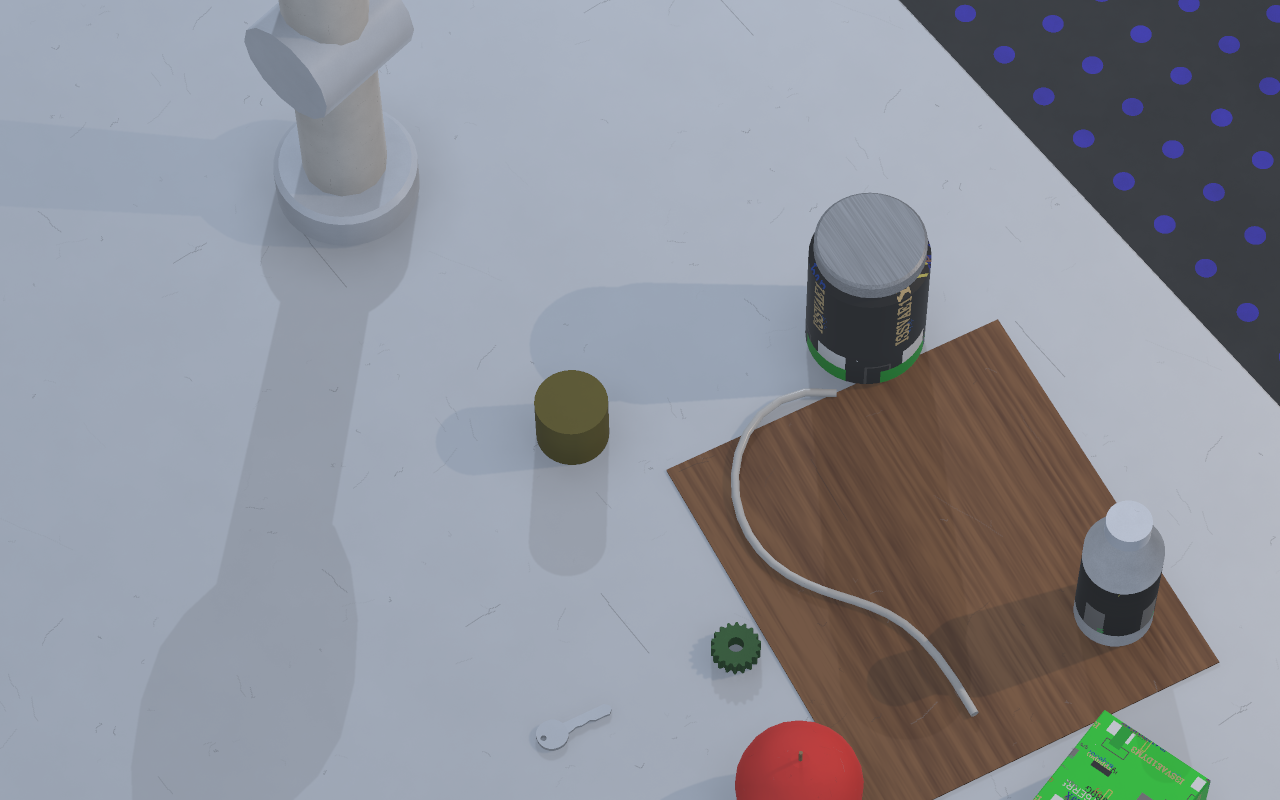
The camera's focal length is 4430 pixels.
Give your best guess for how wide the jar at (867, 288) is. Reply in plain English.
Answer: To fit around the jar at (867, 288), the fingers should spread 8 cm.
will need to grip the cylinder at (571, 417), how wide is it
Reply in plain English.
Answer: For the cylinder at (571, 417), the width is 5 cm.
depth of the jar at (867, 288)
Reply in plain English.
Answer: The camera's distance to the jar at (867, 288) comes out to 290 cm.
